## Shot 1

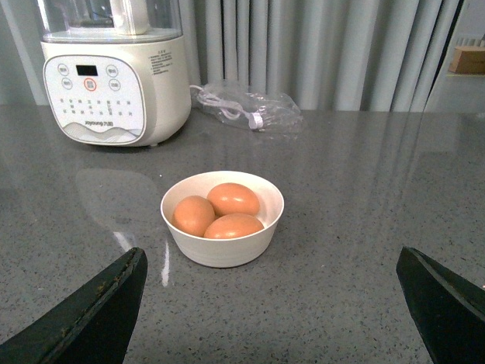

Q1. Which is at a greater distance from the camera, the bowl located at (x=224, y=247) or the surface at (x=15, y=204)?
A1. The surface at (x=15, y=204)

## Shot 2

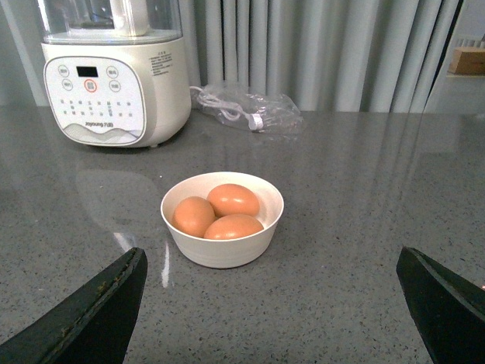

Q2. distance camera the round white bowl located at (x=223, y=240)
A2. 25.4 cm

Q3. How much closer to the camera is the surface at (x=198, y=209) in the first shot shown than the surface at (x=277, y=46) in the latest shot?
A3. 35.4 cm

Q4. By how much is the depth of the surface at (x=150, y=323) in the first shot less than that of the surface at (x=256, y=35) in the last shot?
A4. 41.3 cm

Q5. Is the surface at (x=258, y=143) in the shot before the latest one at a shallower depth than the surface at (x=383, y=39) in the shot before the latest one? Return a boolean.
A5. True

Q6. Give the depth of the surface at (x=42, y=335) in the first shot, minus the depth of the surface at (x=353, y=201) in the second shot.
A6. -32.9 cm

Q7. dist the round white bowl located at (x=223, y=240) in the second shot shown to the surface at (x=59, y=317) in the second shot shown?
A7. 19.0 cm

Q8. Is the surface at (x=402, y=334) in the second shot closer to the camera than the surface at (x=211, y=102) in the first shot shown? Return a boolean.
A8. True

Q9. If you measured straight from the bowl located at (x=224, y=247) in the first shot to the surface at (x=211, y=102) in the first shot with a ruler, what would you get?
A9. 46.7 cm

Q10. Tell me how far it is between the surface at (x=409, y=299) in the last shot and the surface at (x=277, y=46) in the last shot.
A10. 64.4 cm

